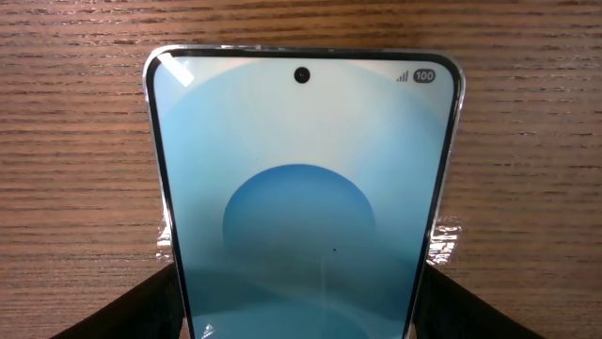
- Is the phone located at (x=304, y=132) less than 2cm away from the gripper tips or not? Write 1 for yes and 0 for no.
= 0
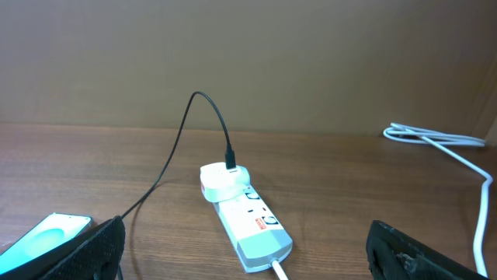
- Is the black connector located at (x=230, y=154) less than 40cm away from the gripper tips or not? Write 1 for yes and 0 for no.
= 1
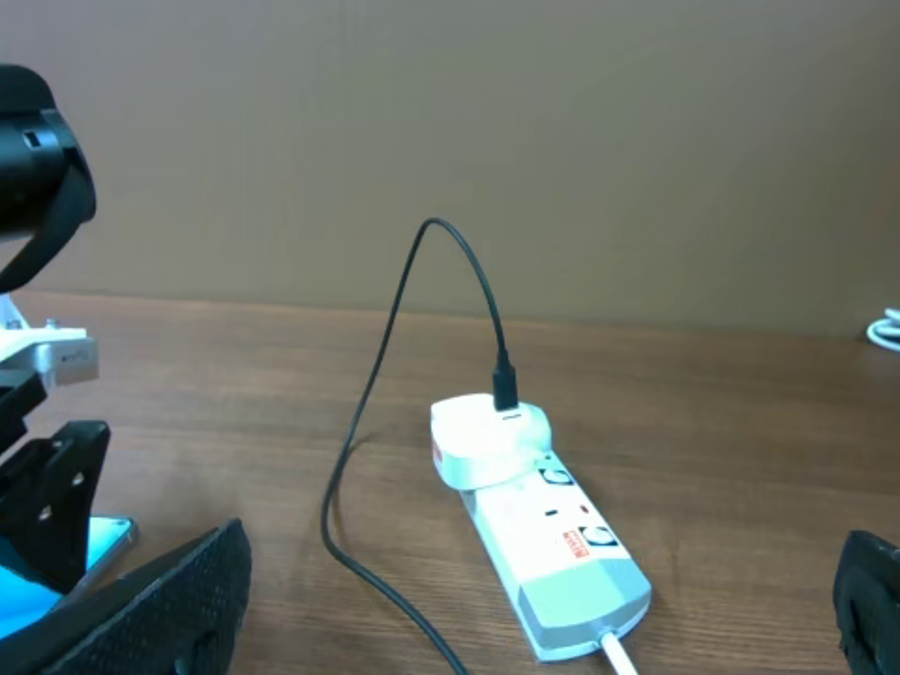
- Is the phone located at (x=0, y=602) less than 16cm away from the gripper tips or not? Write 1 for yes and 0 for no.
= 0
